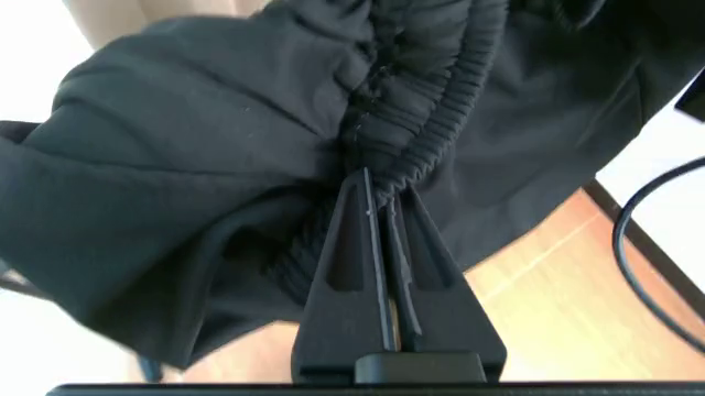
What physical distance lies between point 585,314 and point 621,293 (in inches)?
7.23

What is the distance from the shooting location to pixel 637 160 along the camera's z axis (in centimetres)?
130.6

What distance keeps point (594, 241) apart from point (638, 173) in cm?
30.0

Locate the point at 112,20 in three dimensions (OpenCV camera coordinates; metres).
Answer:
(-0.388, -0.295, 0.586)

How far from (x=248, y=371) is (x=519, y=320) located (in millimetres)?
924

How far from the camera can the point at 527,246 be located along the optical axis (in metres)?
1.355

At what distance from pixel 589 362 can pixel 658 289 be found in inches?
16.77

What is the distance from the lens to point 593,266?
1.353 m

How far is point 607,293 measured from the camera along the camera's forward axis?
1.312 m

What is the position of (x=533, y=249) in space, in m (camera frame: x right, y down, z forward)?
(0.719, 0.199, 1.363)

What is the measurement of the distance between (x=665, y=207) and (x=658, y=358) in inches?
20.88

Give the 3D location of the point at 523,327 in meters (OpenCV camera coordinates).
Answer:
(0.614, 0.451, 1.225)

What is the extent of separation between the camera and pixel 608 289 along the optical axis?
4.319 feet

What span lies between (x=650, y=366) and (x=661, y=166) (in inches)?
27.40

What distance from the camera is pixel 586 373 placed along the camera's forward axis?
1.173 metres

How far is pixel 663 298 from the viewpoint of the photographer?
1.304m

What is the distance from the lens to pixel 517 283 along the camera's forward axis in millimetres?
1293

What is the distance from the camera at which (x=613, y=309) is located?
1284 millimetres
